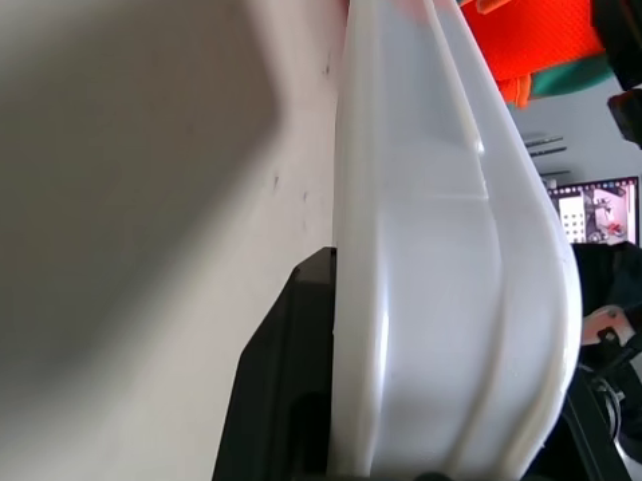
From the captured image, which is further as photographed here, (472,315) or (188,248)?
(188,248)

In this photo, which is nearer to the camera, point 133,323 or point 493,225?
point 493,225

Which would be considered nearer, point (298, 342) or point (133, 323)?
point (298, 342)

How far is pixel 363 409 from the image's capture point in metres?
0.066

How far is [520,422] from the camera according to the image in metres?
0.066

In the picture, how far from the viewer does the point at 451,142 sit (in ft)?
0.277

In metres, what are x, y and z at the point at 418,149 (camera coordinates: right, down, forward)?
(0.015, -0.014, 0.082)

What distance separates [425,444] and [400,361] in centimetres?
1.3

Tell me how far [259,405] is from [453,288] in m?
0.035

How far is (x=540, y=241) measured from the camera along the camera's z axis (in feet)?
0.230

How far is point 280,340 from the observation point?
0.089 m

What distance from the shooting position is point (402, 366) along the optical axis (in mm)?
63

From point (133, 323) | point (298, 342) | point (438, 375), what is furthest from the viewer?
point (133, 323)

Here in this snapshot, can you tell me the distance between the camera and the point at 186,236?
20.2 cm

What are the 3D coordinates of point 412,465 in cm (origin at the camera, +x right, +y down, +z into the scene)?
(1.2, 3.0, 7.0)

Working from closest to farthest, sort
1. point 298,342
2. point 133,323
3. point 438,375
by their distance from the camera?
point 438,375 < point 298,342 < point 133,323

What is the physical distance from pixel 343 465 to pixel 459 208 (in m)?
0.040

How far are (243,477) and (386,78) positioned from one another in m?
0.070

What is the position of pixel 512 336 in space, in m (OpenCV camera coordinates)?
(0.024, 0.012, 0.064)

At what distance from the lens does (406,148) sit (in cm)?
8.2

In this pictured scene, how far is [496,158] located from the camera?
3.27 inches
